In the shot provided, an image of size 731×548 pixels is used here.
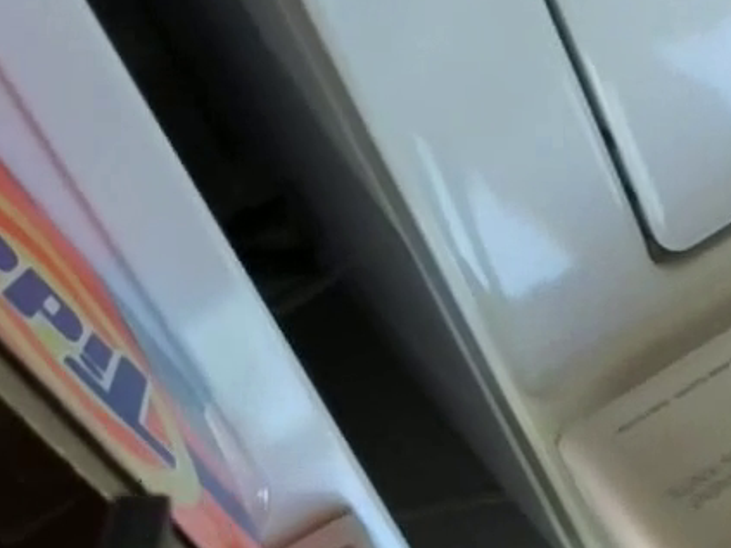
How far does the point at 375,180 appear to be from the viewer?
518 millimetres

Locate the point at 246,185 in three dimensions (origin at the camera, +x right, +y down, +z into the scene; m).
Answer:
(-0.097, -0.070, 1.023)

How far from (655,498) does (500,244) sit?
120mm

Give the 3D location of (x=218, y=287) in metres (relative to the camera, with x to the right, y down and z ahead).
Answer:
(-0.057, 0.006, 0.485)

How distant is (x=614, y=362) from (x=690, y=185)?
8.0 centimetres

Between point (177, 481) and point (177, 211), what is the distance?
0.529 ft

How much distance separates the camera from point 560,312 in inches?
21.53

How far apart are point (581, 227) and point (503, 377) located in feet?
0.229

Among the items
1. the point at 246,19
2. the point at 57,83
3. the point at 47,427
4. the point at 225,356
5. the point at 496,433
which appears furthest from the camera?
the point at 496,433

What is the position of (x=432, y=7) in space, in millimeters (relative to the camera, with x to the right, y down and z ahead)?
(24, -97, 485)

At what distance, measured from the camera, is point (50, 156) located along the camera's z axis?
0.455m

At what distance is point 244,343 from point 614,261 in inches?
6.45

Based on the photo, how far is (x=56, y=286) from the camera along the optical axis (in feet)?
1.220

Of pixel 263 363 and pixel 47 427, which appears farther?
pixel 263 363

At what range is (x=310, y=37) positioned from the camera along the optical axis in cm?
48.5

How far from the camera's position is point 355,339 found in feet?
3.432

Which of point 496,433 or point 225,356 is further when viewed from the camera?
point 496,433

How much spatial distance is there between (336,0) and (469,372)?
0.618 ft

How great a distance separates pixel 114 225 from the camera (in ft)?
1.530

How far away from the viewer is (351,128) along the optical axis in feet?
1.652

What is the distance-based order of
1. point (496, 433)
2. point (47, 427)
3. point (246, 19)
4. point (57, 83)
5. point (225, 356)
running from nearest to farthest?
1. point (47, 427)
2. point (57, 83)
3. point (225, 356)
4. point (246, 19)
5. point (496, 433)

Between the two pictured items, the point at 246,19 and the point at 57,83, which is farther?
the point at 246,19

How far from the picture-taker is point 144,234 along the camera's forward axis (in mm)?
472
